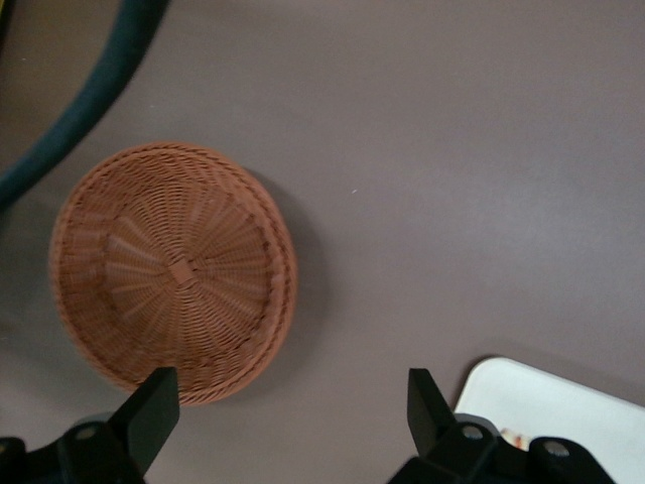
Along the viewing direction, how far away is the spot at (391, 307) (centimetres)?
44.8
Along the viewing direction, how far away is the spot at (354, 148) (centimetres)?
43.8
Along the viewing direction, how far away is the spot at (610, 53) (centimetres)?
39.2
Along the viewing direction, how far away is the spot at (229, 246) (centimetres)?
45.3
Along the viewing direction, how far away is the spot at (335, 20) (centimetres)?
42.9
